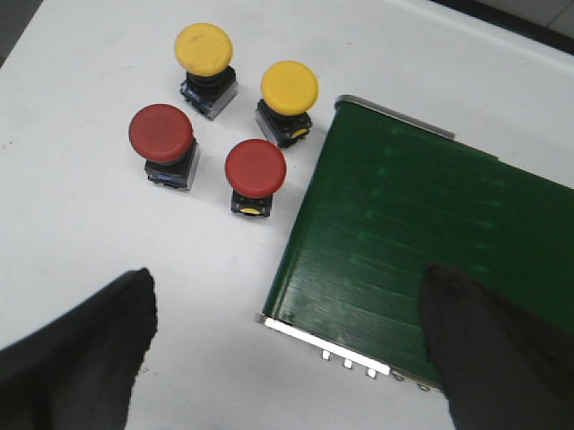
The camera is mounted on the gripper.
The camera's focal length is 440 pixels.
Distance of the point at (469, 22) from the lens? (Unit: cm) Answer: approx. 40.8 cm
For the point at (439, 181) and the point at (456, 372), which is farther from the camera? Answer: the point at (439, 181)
Less than 20 cm from the camera: is that where the point at (306, 374) is? Yes or no? Answer: no
What is the distance between the camera and the point at (241, 399)? (Unit: cm) Answer: approx. 30.6 cm
What's the depth of the point at (359, 409) in this frame? (Unit: cm) Answer: approx. 31.1 cm
